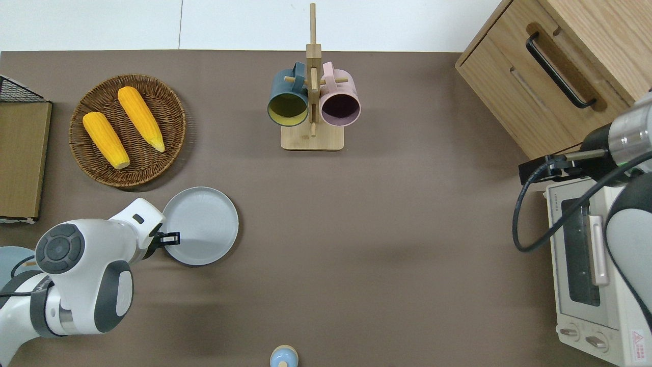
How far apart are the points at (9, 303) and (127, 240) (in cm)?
16.8
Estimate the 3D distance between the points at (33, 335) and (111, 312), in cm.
11.7
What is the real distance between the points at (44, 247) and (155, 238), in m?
0.224
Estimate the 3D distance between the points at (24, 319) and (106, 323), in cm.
10.8
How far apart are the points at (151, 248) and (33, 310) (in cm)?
21.1
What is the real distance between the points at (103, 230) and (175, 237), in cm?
21.7
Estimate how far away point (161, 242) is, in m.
0.731
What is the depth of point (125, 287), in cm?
56.0
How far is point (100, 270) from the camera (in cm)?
52.8
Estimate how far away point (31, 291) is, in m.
0.519
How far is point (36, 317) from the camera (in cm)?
50.9
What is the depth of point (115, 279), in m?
0.539
